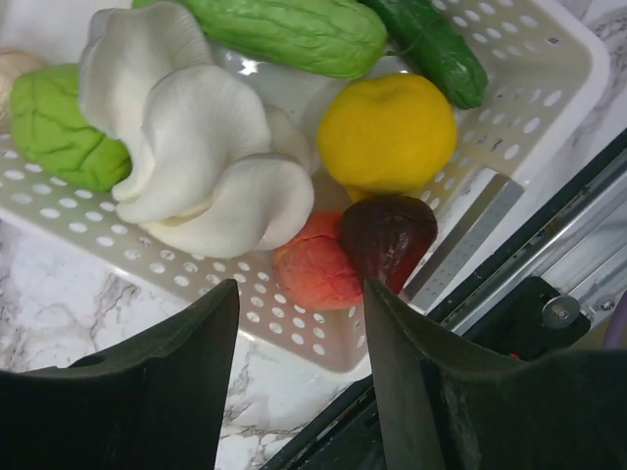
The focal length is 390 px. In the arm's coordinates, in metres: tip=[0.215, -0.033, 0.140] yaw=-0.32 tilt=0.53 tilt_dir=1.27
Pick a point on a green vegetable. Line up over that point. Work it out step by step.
Green vegetable: at (51, 131)
Going straight down, the gripper lands at: (306, 227)
Error right in the image ≈ -0.123 m
Error up in the image ≈ 0.056 m
Image right, in the arm's axes = (cos(yaw), sin(yaw)) = (cos(-0.32), sin(-0.32)) = (0.949, -0.315)
Image up, in the arm's axes = (-sin(yaw), cos(yaw)) = (0.315, 0.949)
Move = error right × image right + error up × image up = -0.123 × (0.949, -0.315) + 0.056 × (0.315, 0.949) = (-0.099, 0.092) m
New position = tip + move = (0.215, -0.033) + (-0.099, 0.092) = (0.116, 0.059) m
Length of the move = √((-0.099)² + 0.092²) = 0.135 m
Already lined up (within 0.02 m)? 0.135 ≥ 0.02, so no
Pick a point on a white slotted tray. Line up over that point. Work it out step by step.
White slotted tray: at (547, 66)
Going straight down, the gripper lands at: (306, 227)
Error right in the image ≈ 0.121 m
Error up in the image ≈ 0.084 m
Image right, in the arm's axes = (cos(yaw), sin(yaw)) = (cos(-0.32), sin(-0.32)) = (0.949, -0.315)
Image up, in the arm's axes = (-sin(yaw), cos(yaw)) = (0.315, 0.949)
Move = error right × image right + error up × image up = 0.121 × (0.949, -0.315) + 0.084 × (0.315, 0.949) = (0.141, 0.042) m
New position = tip + move = (0.215, -0.033) + (0.141, 0.042) = (0.356, 0.009) m
Length of the move = √(0.141² + 0.042²) = 0.147 m
Already lined up (within 0.02 m)? 0.147 ≥ 0.02, so no
